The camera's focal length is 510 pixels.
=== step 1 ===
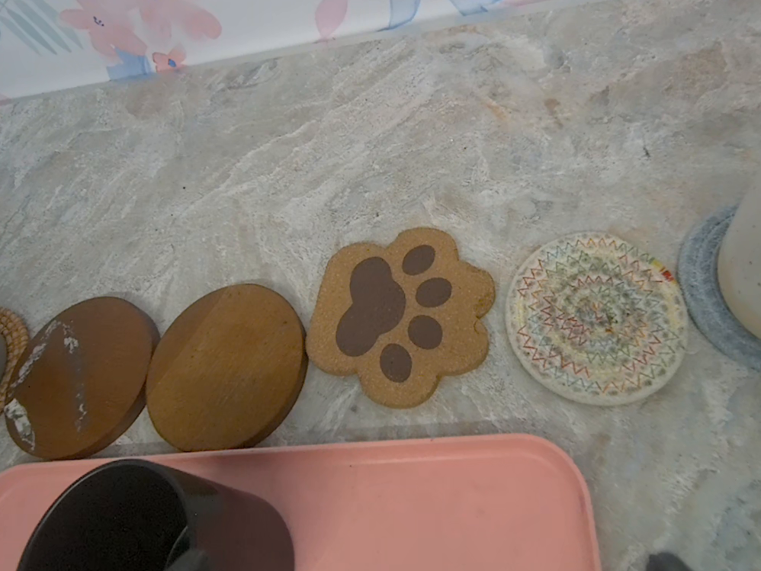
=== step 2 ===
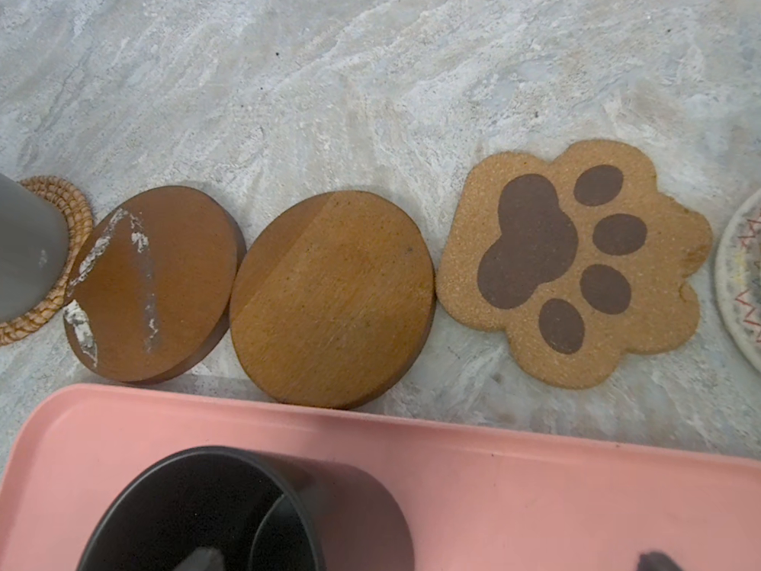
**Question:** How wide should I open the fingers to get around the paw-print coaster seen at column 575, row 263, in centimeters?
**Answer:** About 11.6 cm.

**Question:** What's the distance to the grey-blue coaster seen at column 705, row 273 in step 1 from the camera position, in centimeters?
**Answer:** I'd estimate 30.6 cm.

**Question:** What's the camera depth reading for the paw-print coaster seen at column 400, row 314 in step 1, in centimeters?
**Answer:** The camera is 33.2 cm from the paw-print coaster seen at column 400, row 314 in step 1.

